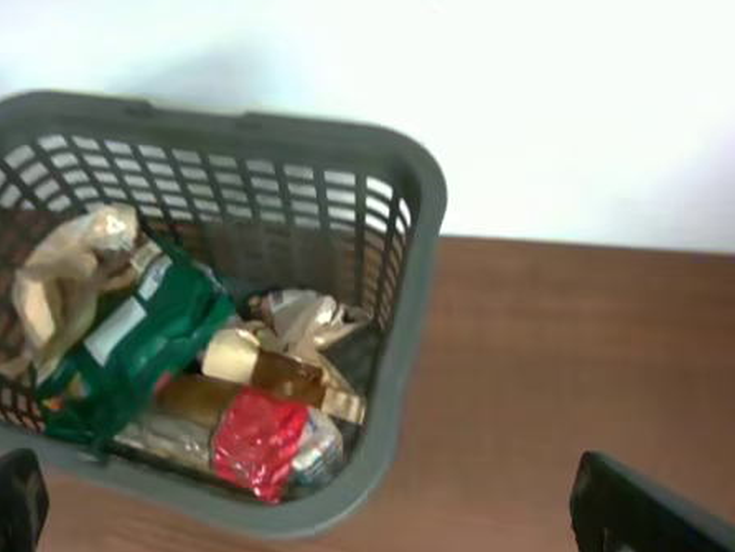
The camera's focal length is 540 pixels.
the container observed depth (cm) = 49.8
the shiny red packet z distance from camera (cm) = 47.4
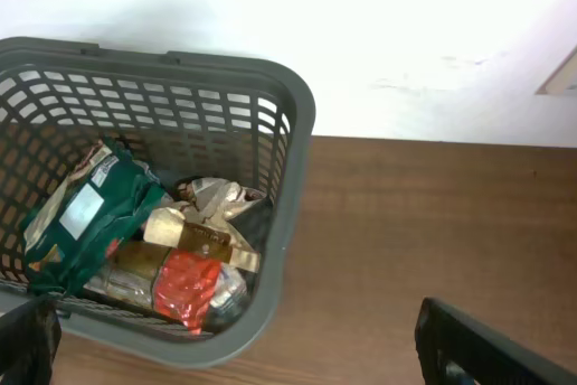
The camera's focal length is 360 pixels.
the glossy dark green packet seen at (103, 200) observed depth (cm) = 44.3
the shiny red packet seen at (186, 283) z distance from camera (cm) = 44.9
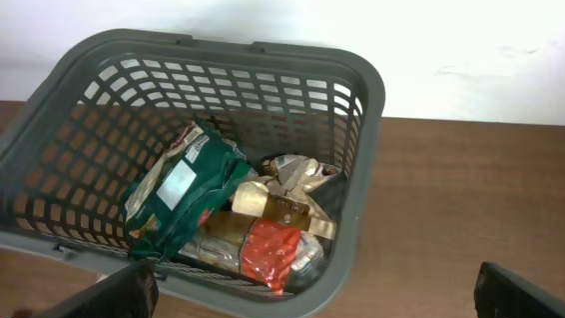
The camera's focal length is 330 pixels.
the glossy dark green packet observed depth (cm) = 44.3
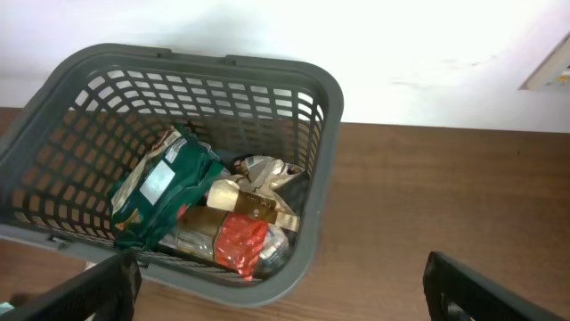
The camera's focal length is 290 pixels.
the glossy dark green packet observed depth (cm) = 44.4
